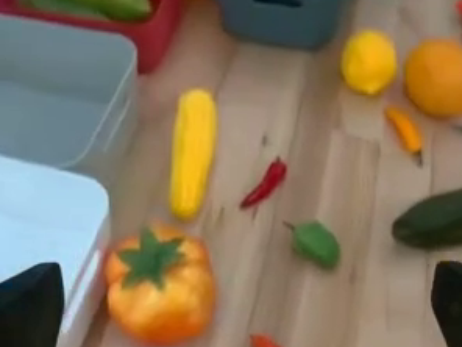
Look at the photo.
### From the camera's view, to reach the yellow chili at x=409, y=138, which way must the orange tomato at x=156, y=268 travel horizontally?
Right

### Can you confirm whether the orange tomato at x=156, y=268 is wider than 3.5 inches?
No

### I need the image direction: is the yellow chili at x=409, y=138 up or down from the orange tomato at x=156, y=268 in this shot?
Up

